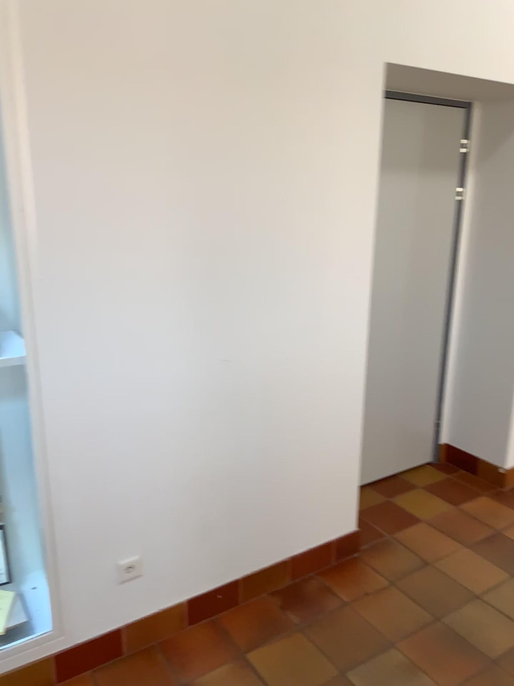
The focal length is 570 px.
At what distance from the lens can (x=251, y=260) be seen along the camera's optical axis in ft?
6.62

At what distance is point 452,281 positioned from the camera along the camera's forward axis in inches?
130

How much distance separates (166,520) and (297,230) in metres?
1.16

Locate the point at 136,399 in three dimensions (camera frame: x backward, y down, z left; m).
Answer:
(-1.89, 0.21, 0.40)

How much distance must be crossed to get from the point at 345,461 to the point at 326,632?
683 millimetres

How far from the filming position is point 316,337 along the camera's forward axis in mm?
2262

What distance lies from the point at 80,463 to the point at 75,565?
36 cm

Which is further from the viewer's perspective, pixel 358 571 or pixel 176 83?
pixel 358 571

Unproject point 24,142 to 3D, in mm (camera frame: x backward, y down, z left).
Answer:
(-1531, -521, 625)

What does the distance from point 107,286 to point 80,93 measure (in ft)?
1.81

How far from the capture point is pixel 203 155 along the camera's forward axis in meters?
1.83

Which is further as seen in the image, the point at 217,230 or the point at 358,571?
the point at 358,571

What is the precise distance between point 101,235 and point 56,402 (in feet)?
1.73

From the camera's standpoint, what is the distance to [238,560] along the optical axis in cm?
230

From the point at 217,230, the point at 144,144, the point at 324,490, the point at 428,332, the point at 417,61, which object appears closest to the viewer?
the point at 144,144

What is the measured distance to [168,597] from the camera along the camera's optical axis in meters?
2.14

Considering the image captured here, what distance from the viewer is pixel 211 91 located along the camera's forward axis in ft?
5.90

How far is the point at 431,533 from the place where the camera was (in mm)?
2799

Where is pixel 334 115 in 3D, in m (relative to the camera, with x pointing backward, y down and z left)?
(-2.08, -0.80, -0.29)

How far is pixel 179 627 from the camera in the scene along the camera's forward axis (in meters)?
2.16

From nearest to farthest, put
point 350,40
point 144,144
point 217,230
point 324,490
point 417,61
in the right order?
point 144,144 → point 217,230 → point 350,40 → point 417,61 → point 324,490

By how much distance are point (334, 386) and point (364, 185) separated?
0.82m

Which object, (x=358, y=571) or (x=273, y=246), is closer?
(x=273, y=246)
